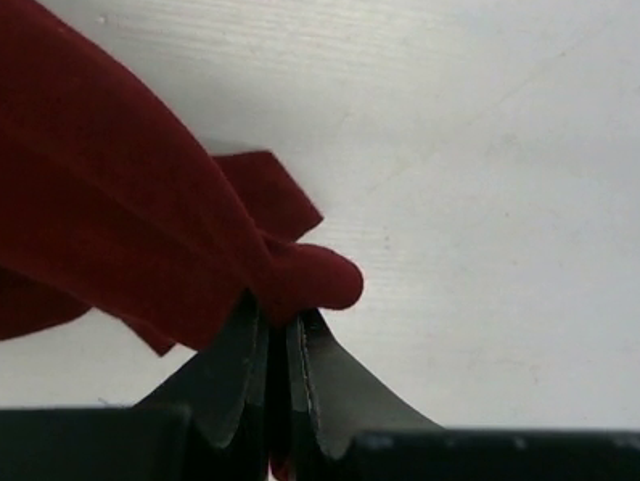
### what is distance of the spot at (621, 119) to the camera
Roughly is fine. Reply in plain English.
The range from the camera to the spot at (621, 119) is 34 cm.

### What's the z-distance of the spot at (137, 45) from the camera? Roughly is fine. Reply in plain English.
The estimated depth of the spot at (137, 45) from the camera is 28 cm.

### What's the camera's distance to the spot at (375, 69)? Roughly is fine. Reply in plain English.
The camera is separated from the spot at (375, 69) by 31 cm.

### Can you measure the spot at (489, 245) to the spot at (610, 359)? Roughly is fine. Reply in plain English.
Between the spot at (489, 245) and the spot at (610, 359), the distance is 11 cm.

### quick check: the spot at (322, 140) or the spot at (484, 411) closer to cam? Reply in plain English.
Between the spot at (322, 140) and the spot at (484, 411), the one that comes first in depth is the spot at (322, 140).

### I want to know how far the spot at (484, 411) is from the spot at (322, 140). Roughly is fine. Reply in plain English.
Measured in 3D, the distance from the spot at (484, 411) to the spot at (322, 140) is 19 cm.

### How far is the spot at (375, 69) to the spot at (621, 119)? Roughly is fine. Reply in plain English.
The straight-line distance between the spot at (375, 69) and the spot at (621, 119) is 14 cm.

### From where this photo was taken, how far away is the spot at (489, 245)? Roughly is fine. Reply in plain English.
The distance between the lens and the spot at (489, 245) is 34 cm.

